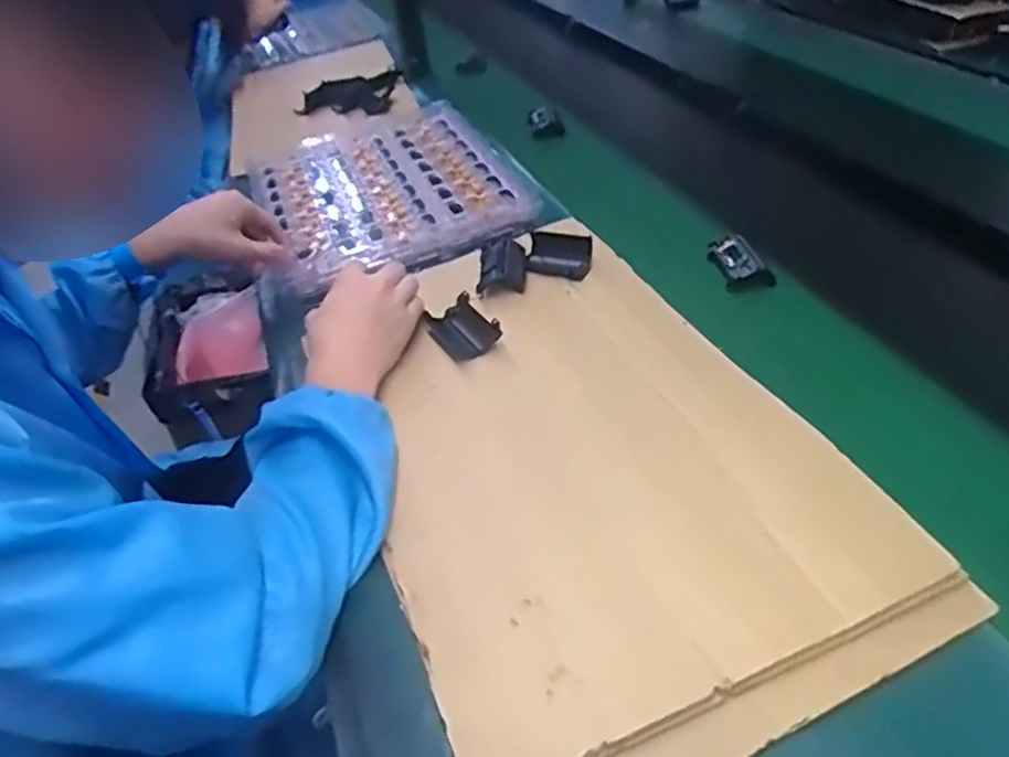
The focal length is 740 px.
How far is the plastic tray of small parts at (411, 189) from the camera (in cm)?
90.9
